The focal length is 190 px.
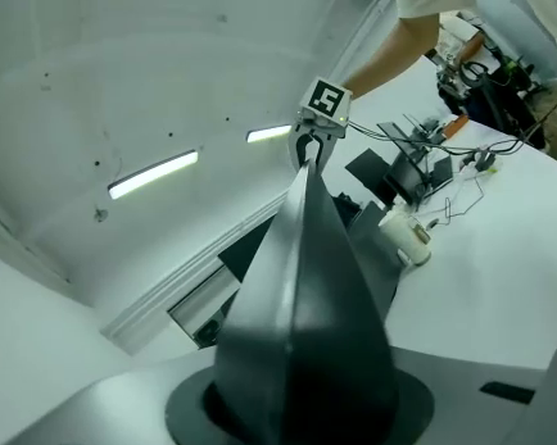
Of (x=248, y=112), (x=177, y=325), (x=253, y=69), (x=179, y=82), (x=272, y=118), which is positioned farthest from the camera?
(x=272, y=118)

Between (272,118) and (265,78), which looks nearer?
(265,78)

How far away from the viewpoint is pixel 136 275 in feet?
8.27

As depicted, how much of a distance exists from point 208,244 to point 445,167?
305.9cm

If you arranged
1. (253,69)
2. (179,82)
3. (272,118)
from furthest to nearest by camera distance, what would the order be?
(272,118)
(253,69)
(179,82)

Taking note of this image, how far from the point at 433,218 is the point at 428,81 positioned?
326.4cm

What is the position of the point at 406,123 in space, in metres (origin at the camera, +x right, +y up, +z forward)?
(2.191, 1.780, 2.858)

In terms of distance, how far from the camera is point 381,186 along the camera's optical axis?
1.13 metres

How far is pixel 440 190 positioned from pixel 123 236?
390.4cm

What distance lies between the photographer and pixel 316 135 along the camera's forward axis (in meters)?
0.42

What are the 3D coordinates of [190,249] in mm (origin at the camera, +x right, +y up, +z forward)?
(-1447, -425, 3043)

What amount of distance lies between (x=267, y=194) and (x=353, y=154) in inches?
79.78

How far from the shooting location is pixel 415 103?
2595mm

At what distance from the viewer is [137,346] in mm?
2077

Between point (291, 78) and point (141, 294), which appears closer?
point (141, 294)

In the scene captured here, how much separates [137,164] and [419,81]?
446.7cm

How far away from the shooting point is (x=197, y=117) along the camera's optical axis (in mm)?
2705

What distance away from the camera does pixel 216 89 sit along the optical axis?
8.538ft

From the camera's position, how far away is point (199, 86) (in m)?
2.37

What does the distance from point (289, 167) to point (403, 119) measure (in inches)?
115.95

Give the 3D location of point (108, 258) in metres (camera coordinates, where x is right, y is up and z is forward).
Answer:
(-2.654, -0.500, 2.479)

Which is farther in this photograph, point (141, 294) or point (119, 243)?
point (119, 243)

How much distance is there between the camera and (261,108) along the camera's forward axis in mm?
3582
